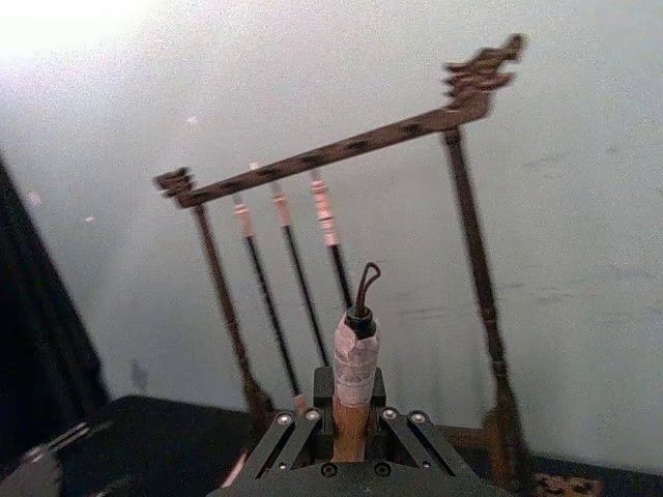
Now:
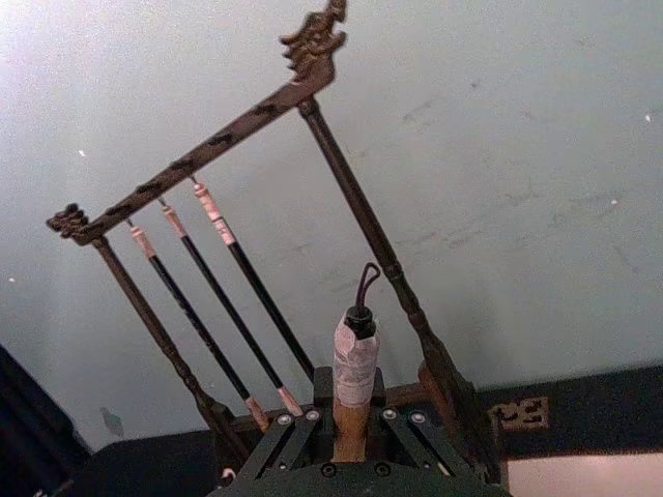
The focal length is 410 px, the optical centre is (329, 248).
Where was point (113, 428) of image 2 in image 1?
[138, 380]
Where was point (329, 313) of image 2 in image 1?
[388, 333]
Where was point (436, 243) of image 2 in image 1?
[521, 295]
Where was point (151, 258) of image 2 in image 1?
[246, 237]
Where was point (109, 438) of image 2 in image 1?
[130, 389]
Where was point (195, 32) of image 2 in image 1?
[338, 36]
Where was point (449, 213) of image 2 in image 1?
[543, 269]
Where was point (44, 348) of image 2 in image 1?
[98, 289]
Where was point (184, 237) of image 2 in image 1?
[286, 227]
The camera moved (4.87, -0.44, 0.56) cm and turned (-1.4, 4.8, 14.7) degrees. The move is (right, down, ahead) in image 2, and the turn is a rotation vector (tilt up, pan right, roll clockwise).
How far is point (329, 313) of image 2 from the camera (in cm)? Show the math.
In image 1: (388, 333)
Lens distortion: small
With the camera's turn undone = (388, 333) rotated by (1.4, -4.8, -14.7) degrees = (371, 309)
Disparity in x = 371 − 329 = 42 px
Pixels from centre = 371 − 329 = 42 px
Depth = (focal length × move right − pixels from centre × move ahead) / disparity = (410 × 4.87 − 42 × 0.56) / 42 = (1996.7 − 23.52) / 42 = 1973.18 / 42 = 47.0 cm
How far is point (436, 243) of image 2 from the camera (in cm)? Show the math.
In image 1: (521, 295)
Lens distortion: small
With the camera's turn undone = (521, 295) rotated by (1.4, -4.8, -14.7) degrees = (485, 239)
Disparity in x = 485 − 436 = 49 px
Pixels from centre = 485 − 329 = 156 px
Depth = (focal length × move right − pixels from centre × move ahead) / disparity = (410 × 4.87 − 156 × 0.56) / 49 = (1996.7 − 87.36) / 49 = 1909.34 / 49 = 39.0 cm
